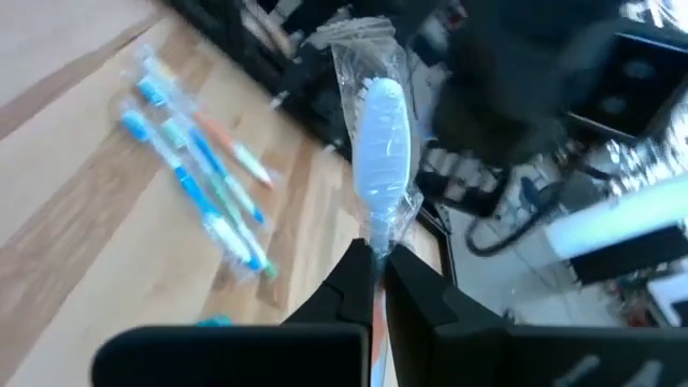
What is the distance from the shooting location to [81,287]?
233 mm

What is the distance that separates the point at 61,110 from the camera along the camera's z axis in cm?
27.7

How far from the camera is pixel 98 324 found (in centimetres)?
23.1

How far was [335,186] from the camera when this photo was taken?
51.6 centimetres

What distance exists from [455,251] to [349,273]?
2.151 ft

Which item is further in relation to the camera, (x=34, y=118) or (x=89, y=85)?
(x=89, y=85)

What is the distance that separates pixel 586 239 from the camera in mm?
5248

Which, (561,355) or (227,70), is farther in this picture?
(227,70)

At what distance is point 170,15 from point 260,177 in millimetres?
227

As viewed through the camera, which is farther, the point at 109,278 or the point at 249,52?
the point at 249,52

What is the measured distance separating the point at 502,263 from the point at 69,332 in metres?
3.948

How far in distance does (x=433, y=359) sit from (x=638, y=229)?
624.2 cm

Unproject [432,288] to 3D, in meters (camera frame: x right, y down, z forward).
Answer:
(0.018, 0.020, 0.072)

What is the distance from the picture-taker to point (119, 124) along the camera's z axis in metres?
0.308

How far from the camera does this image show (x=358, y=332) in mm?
35

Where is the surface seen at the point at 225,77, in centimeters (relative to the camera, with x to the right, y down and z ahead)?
(-15.1, -14.8, 44.2)

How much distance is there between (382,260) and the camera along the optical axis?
0.091m
